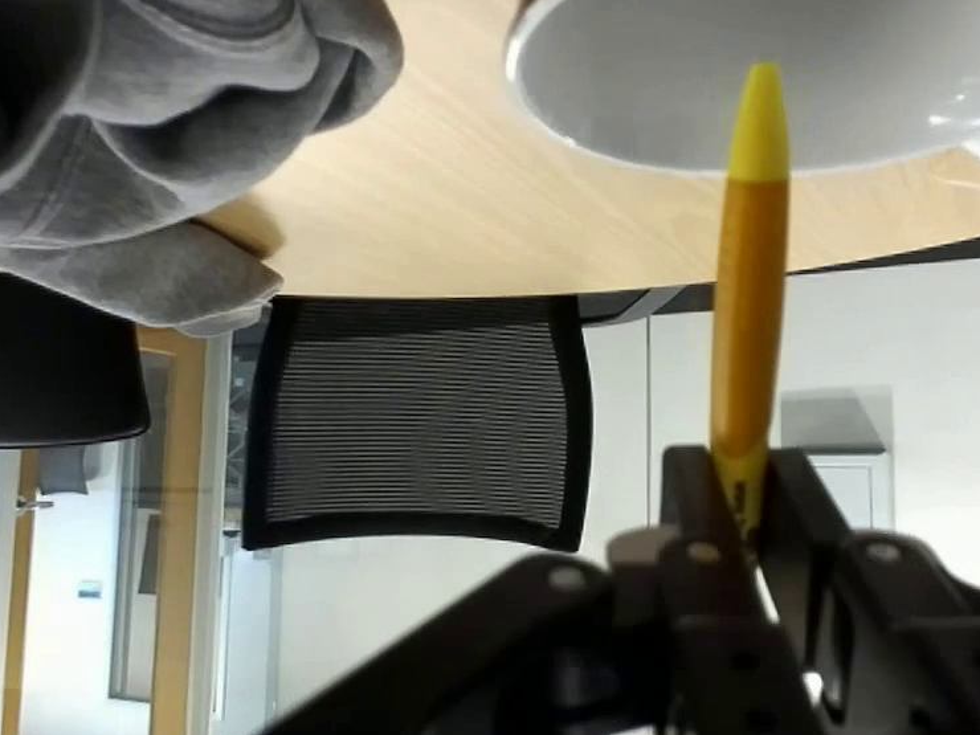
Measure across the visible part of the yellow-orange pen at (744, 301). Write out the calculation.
Physical span ≈ 1.1 cm
Edge pixels: (714, 299), (783, 304)
Span in the image = √((783 − 714)² + (304 − 299)²) = 69 px
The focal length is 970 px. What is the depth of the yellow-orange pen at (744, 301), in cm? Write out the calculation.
Depth = focal length × physical span ÷ span in the image = 970 × 1.1 ÷ 69 = 15.5 cm
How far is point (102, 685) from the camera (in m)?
4.203
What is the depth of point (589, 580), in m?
0.120
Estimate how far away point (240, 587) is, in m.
4.326
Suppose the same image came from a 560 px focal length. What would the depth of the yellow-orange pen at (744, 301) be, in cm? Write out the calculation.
Depth = focal length × physical span ÷ span in the image = 560 × 1.1 ÷ 69 = 8.9 cm
